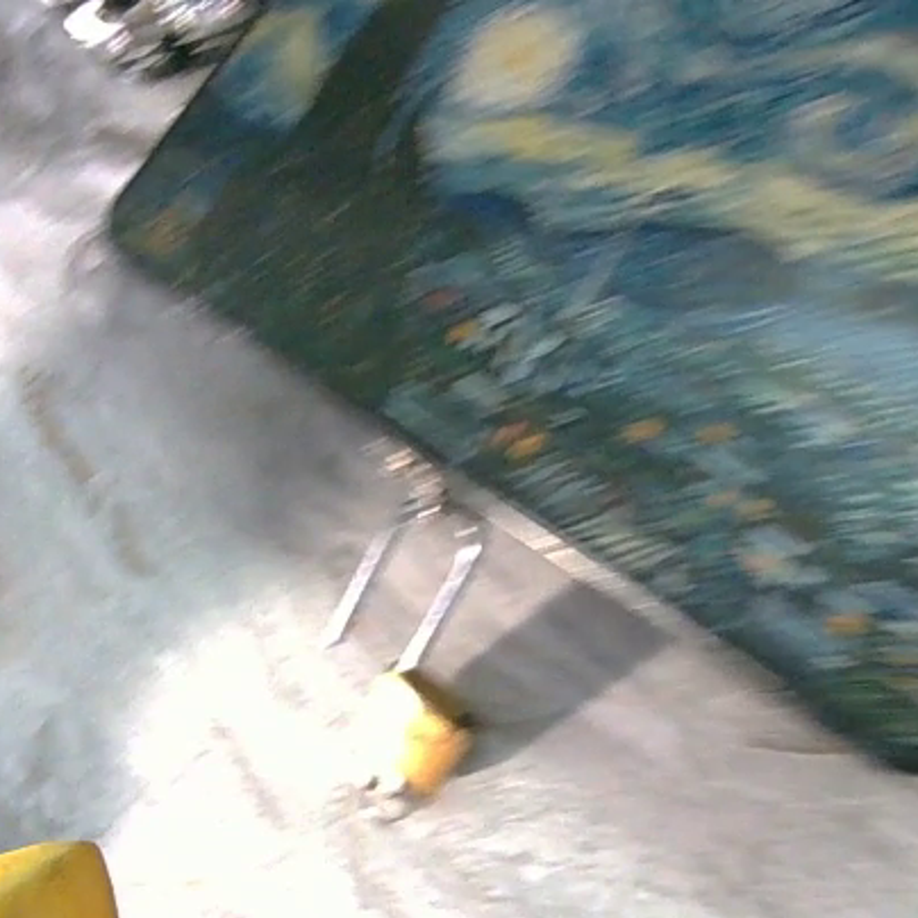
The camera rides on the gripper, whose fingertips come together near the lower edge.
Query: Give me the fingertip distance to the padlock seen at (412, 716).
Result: 160 mm.
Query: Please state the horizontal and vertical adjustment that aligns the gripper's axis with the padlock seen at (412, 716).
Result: Left 36 mm, down 80 mm.
